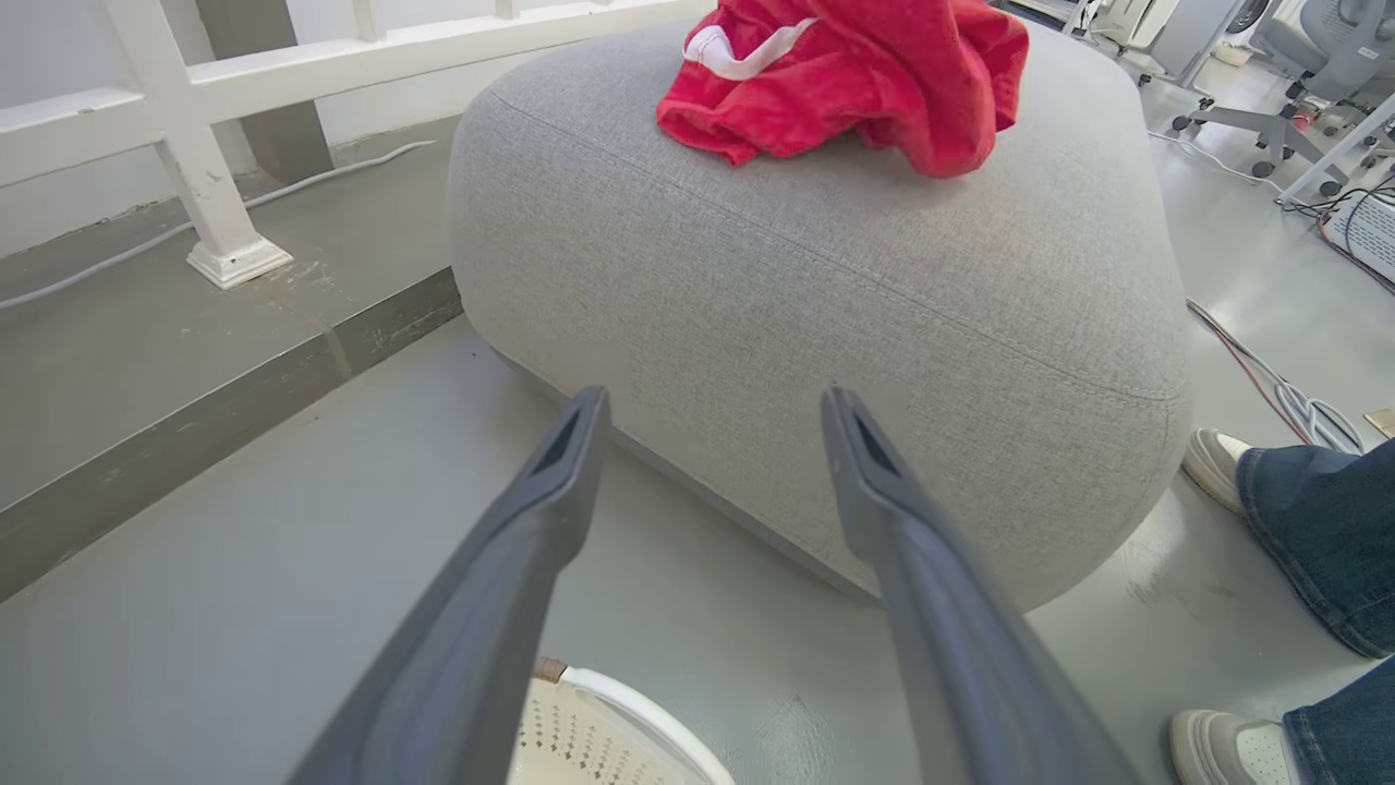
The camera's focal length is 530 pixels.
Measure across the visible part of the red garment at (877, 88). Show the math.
Physical size ≈ 22.2 cm
Edges: (670, 88), (1018, 88)
Size in pixels = 1018 - 670 = 348 px
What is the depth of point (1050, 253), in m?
0.307
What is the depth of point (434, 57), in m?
0.606
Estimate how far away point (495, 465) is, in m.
0.524
